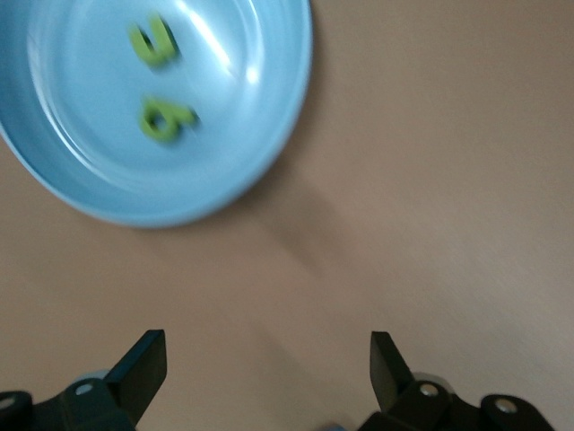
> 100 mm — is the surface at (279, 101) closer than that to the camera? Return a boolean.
False
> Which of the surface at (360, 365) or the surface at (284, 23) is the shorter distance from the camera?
surface at (284, 23)
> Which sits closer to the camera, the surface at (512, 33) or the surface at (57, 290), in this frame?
surface at (512, 33)
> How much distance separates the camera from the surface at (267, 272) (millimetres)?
226
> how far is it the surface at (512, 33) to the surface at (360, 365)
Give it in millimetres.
215
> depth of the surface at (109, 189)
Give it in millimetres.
212
